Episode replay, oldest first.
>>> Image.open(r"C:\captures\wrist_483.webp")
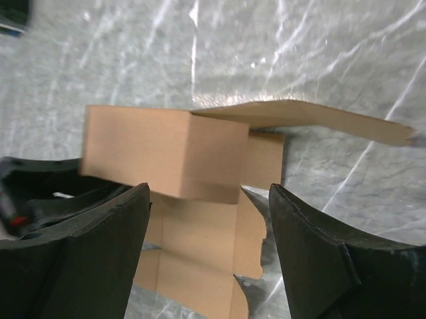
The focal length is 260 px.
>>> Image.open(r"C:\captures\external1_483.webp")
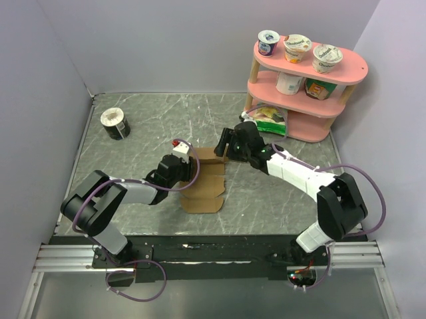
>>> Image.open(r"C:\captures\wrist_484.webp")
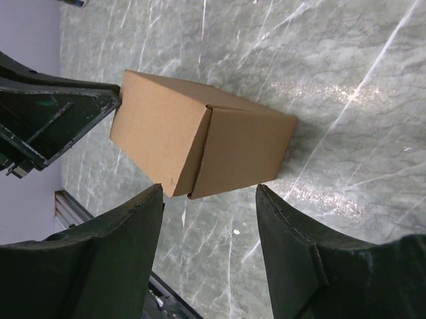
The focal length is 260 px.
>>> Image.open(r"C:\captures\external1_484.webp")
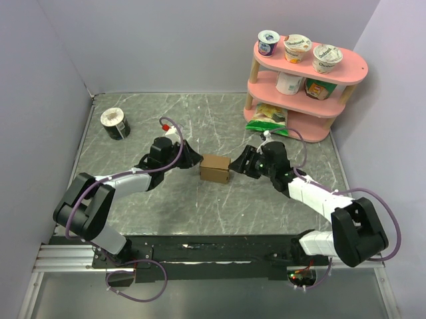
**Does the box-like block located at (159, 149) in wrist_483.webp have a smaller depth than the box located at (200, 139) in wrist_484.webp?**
No.

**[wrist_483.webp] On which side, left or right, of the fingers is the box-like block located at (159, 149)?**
left

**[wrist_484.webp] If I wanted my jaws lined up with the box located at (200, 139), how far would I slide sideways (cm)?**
0.5 left

